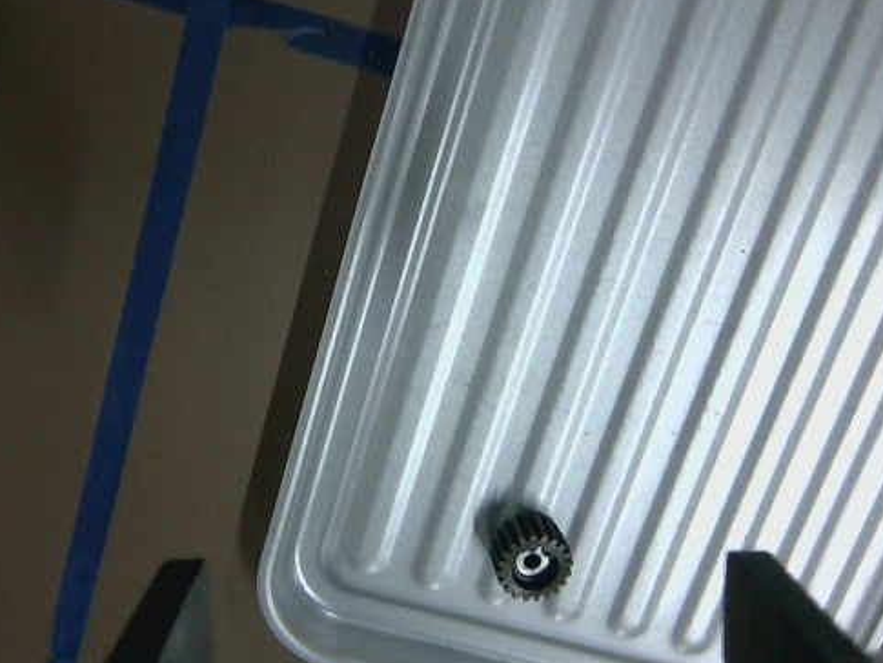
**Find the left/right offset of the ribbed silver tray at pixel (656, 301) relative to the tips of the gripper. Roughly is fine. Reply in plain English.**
6 cm to the right to line up with the ribbed silver tray at pixel (656, 301).

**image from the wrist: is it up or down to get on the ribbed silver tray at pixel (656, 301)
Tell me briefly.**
Up in the wrist-cam view.

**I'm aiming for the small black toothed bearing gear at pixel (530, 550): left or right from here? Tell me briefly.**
I'd say right.

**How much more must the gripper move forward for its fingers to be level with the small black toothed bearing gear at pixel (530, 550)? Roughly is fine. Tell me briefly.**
The small black toothed bearing gear at pixel (530, 550): 7 cm.

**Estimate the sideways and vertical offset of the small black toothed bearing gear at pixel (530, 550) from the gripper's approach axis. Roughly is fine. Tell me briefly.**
Shift 2 cm to the right and 3 cm down.

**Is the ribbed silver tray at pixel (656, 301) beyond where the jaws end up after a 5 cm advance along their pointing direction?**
Yes.

